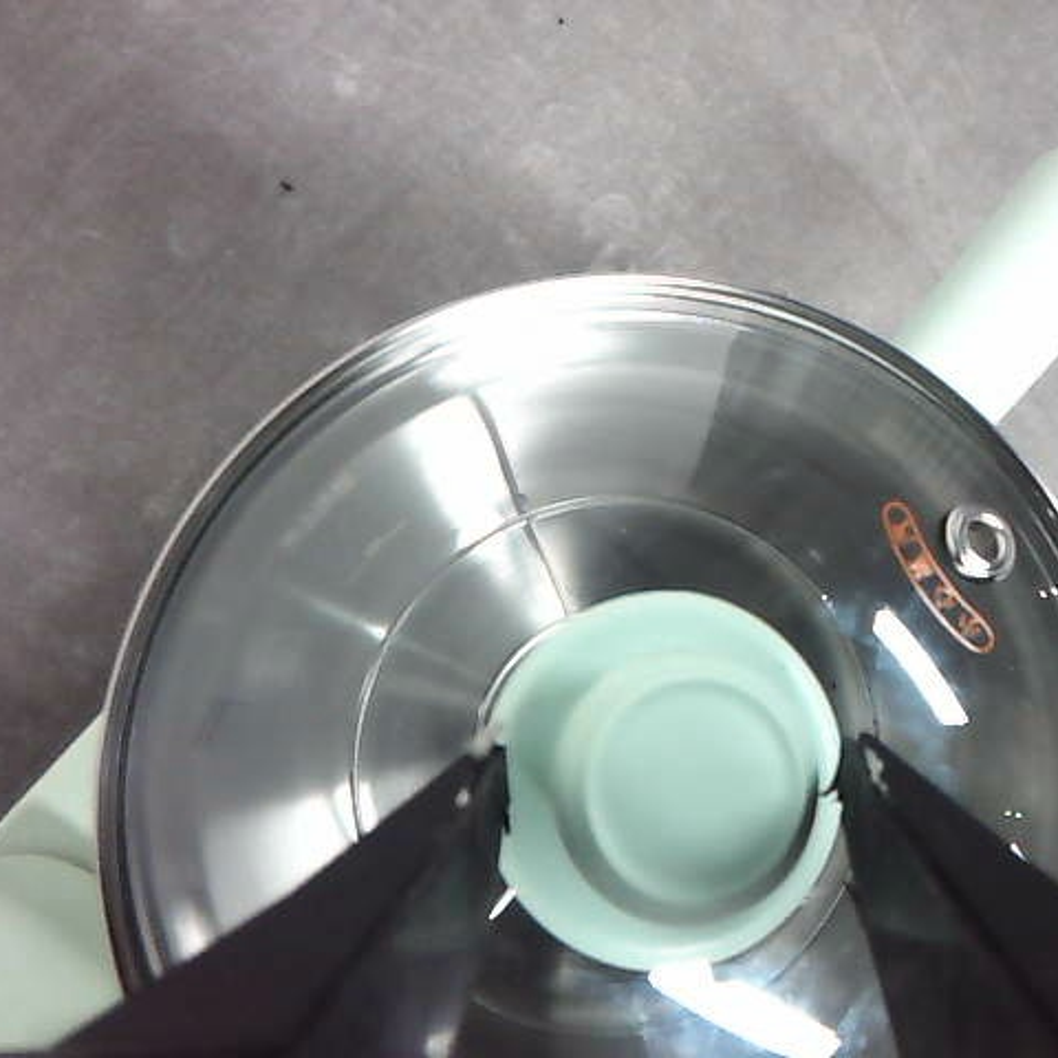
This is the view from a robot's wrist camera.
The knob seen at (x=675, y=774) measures 0.04 metres across.
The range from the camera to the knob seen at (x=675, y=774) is 0.10 metres.
